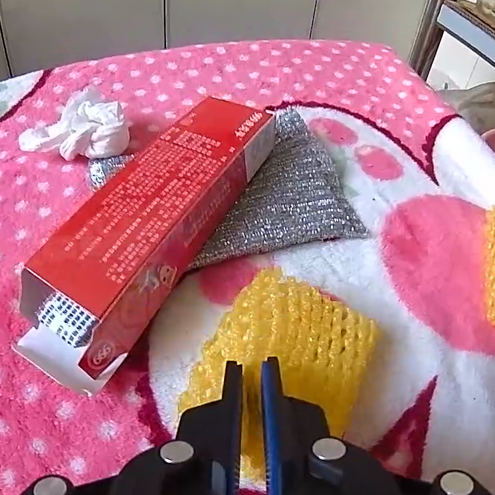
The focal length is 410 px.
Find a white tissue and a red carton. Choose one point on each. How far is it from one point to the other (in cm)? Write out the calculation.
White tissue: at (91, 129), depth ~ 20.1 cm
Red carton: at (95, 284), depth ~ 13.8 cm
Offset in the image plane ~ 8.7 cm
Depth offset = 20.1 - 13.8 = 6.3 cm
Straight-line distance = sqrt(offset in the image plane**2 + depth offset**2) = sqrt(8.7**2 + 6.3**2) = 10.7 cm
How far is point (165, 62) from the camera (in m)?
0.272
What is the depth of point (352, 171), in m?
0.234
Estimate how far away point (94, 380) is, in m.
0.138
